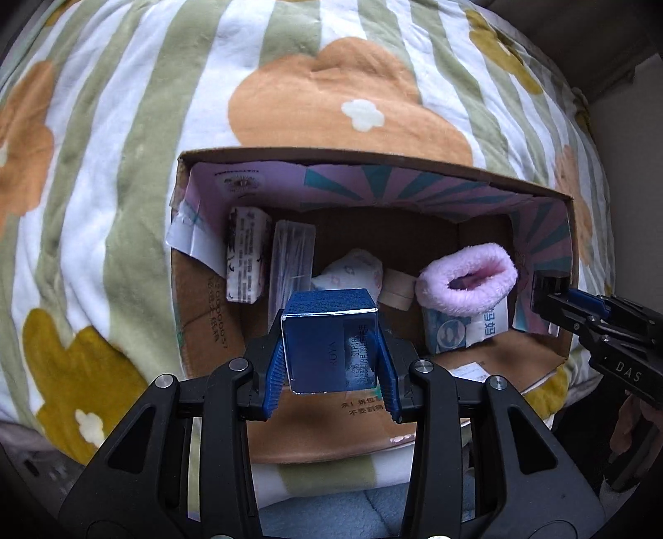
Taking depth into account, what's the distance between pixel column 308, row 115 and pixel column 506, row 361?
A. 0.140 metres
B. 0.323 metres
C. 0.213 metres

B

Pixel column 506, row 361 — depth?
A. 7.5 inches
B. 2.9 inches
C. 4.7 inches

A

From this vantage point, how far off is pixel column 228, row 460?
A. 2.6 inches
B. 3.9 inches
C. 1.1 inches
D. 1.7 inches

D

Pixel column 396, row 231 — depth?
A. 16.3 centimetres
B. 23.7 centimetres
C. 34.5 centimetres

B

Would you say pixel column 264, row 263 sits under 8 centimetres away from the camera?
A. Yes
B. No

B

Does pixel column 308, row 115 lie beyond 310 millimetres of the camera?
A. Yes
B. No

B

